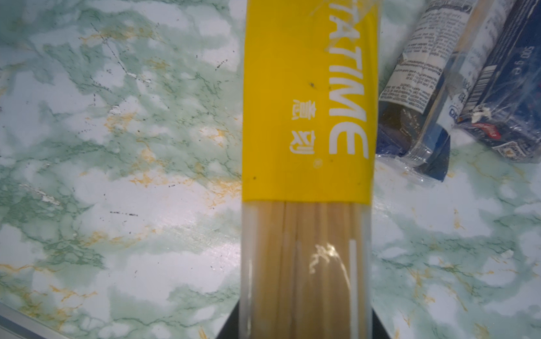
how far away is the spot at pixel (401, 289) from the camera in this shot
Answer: ~18.4 centimetres
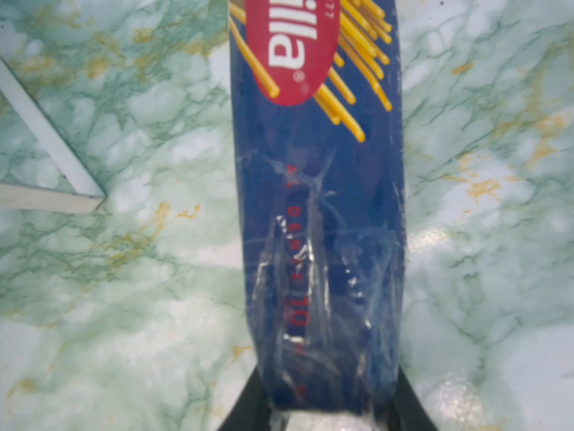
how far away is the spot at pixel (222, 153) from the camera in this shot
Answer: ~13.6 centimetres
